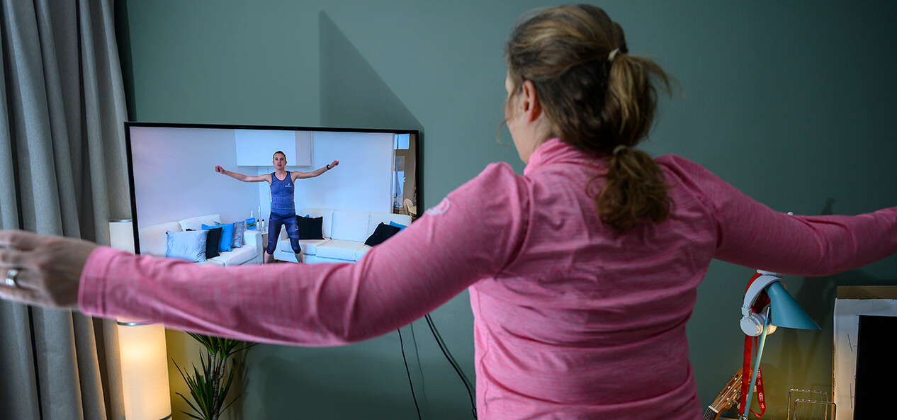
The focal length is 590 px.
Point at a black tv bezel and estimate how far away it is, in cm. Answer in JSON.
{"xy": [254, 127], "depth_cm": 184.2}
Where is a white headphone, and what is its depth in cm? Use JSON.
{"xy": [750, 297], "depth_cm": 162.1}
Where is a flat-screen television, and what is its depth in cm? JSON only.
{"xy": [251, 151], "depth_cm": 185.5}
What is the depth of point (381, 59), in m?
1.982
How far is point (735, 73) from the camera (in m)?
1.743
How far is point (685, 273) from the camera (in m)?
0.883
